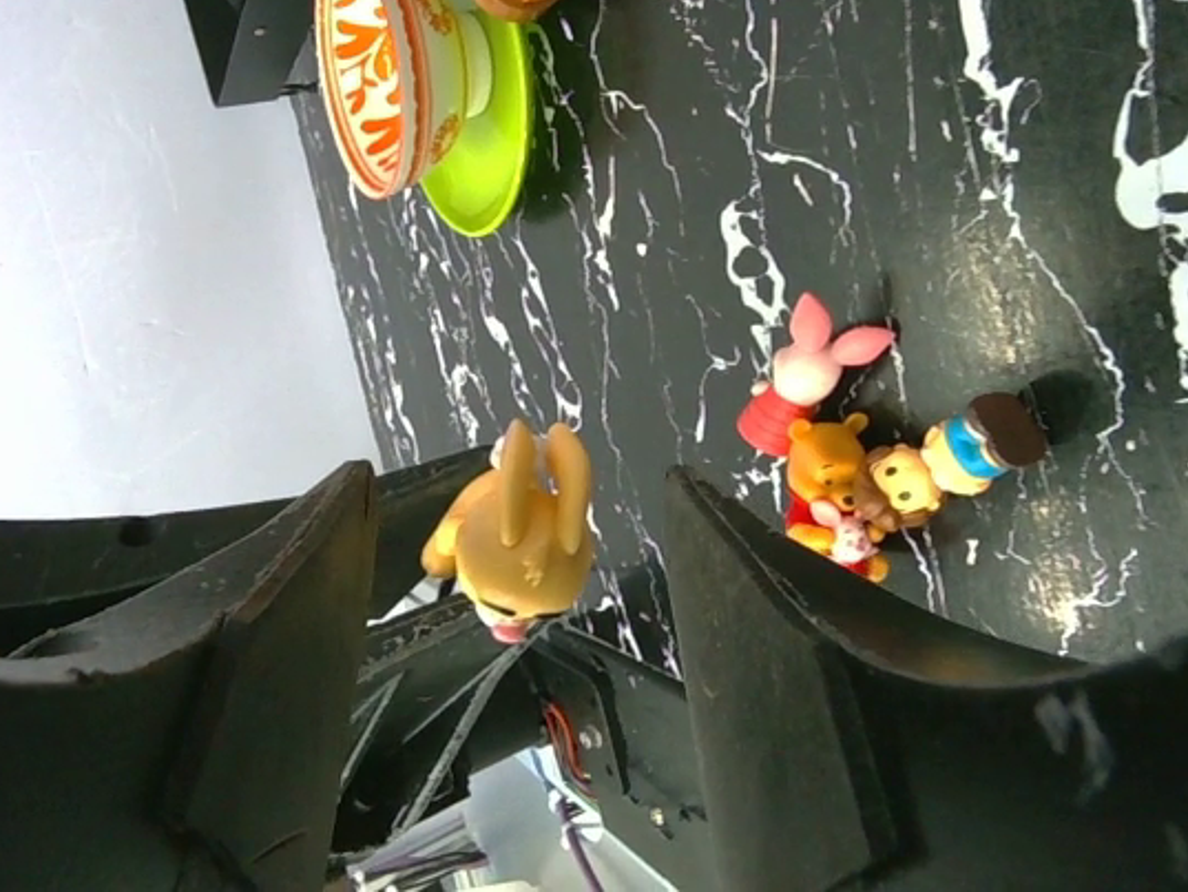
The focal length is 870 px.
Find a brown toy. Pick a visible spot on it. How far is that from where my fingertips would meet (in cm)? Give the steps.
Where the fingertips would meet: at (518, 483), depth ≈ 14.9 cm
Brown toy: at (512, 538), depth ≈ 13.8 cm
Ahead = object depth - fingertip depth = 13.8 - 14.9 = -1.1 cm
Right of the fingertips ≈ -0.1 cm
Down from the fingertips ≈ 0.7 cm
Total distance = √(ahead² + right² + down²) = √((-1.1)² + (-0.1)² + 0.7²) = 1.3 cm
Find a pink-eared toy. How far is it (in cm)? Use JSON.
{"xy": [808, 370], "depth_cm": 25.5}
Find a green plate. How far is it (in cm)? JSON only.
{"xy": [472, 184], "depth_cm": 44.4}
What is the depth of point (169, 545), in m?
0.18
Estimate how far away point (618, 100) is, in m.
0.33
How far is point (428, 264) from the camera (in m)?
0.56
